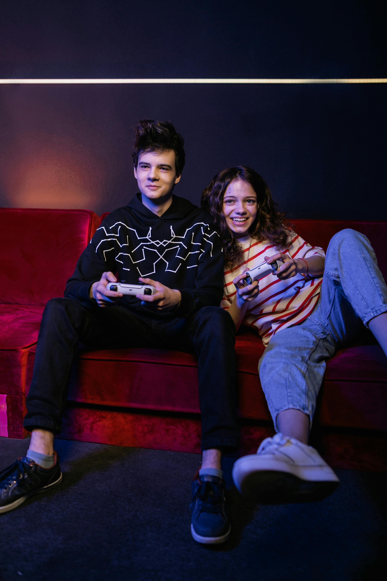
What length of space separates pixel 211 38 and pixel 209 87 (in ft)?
0.81

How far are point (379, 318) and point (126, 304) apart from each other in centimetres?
81

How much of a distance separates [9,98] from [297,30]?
5.34 ft

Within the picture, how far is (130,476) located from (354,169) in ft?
5.76

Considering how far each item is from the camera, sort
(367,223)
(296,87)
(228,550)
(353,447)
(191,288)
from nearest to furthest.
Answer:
(228,550) → (353,447) → (191,288) → (367,223) → (296,87)

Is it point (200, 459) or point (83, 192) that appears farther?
point (83, 192)

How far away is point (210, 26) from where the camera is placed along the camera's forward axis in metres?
2.07

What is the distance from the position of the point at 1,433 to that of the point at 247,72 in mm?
1995

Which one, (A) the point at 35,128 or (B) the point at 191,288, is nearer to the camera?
(B) the point at 191,288

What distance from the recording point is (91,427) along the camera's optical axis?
1314 mm

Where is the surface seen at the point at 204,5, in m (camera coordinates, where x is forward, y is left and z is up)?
(2.06, -0.06, 1.48)

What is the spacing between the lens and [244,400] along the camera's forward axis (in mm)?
1169

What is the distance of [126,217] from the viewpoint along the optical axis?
59.1 inches

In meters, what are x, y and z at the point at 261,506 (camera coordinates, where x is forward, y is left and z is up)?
(1.04, -0.18, -0.57)

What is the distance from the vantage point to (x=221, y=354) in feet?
3.50

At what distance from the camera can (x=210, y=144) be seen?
212 cm

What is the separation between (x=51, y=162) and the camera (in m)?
2.27

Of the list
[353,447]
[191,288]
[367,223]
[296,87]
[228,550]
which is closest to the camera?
[228,550]

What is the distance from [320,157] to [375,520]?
1647 millimetres

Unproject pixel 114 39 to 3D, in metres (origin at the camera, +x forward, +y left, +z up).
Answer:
(2.17, 0.43, 1.37)

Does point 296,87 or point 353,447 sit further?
point 296,87

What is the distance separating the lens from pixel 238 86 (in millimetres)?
2070

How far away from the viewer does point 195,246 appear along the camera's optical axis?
1.43 m
